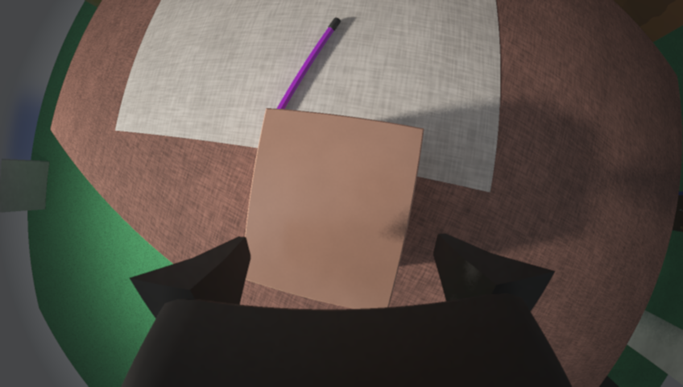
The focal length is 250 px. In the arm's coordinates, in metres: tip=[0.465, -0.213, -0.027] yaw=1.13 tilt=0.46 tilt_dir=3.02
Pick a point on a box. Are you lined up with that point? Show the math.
Box: at (331, 205)
Where the gripper would land: (347, 238)
Error right in the picture ≈ -0.008 m
Error up in the picture ≈ 0.016 m
Picture right, in the arm's axes = (cos(yaw), sin(yaw)) = (cos(1.13), sin(1.13)) = (0.427, 0.904)
Picture up, in the arm's axes = (-sin(yaw), cos(yaw)) = (-0.904, 0.427)
Move = error right × picture right + error up × picture up = -0.008 × (0.427, 0.904) + 0.016 × (-0.904, 0.427) = (-0.018, 0.000) m
Target = tip + move = (0.465, -0.213) + (-0.018, 0.000) = (0.447, -0.213) m
Length of the move = √((-0.018)² + 0.000²) = 0.018 m
Lined up (within 0.02 m)? 0.018 < 0.02, so yes
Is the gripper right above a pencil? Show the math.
Pencil: at (308, 63)
Where the gripper would land: (347, 238)
Error right in the picture ≈ -0.041 m
Error up in the picture ≈ 0.133 m
Picture right, in the arm's axes = (cos(yaw), sin(yaw)) = (cos(1.13), sin(1.13)) = (0.427, 0.904)
Picture up, in the arm's axes = (-sin(yaw), cos(yaw)) = (-0.904, 0.427)
Move = error right × picture right + error up × picture up = -0.041 × (0.427, 0.904) + 0.133 × (-0.904, 0.427) = (-0.138, 0.020) m
Target = tip + move = (0.465, -0.213) + (-0.138, 0.020) = (0.327, -0.193) m
Length of the move = √((-0.138)² + 0.020²) = 0.139 m
Lined up (within 0.02 m)? 0.139 ≥ 0.02, so no
